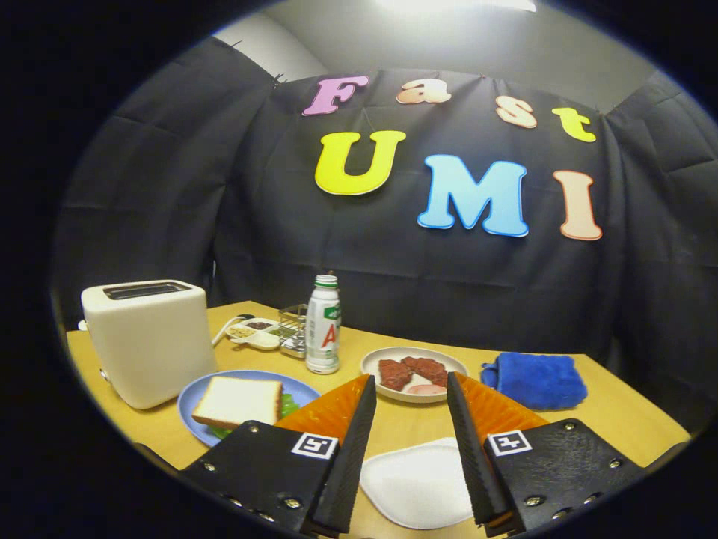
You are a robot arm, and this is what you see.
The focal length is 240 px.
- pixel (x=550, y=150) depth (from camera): 60.3 centimetres.
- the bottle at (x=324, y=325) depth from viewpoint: 42.9 centimetres.
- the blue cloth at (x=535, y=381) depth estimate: 28.8 centimetres.
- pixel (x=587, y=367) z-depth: 39.4 centimetres.
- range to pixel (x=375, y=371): 44.5 centimetres.
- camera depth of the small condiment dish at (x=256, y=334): 55.7 centimetres.
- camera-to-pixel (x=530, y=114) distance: 62.2 centimetres.
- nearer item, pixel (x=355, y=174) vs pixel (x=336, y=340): Pixel (x=336, y=340).
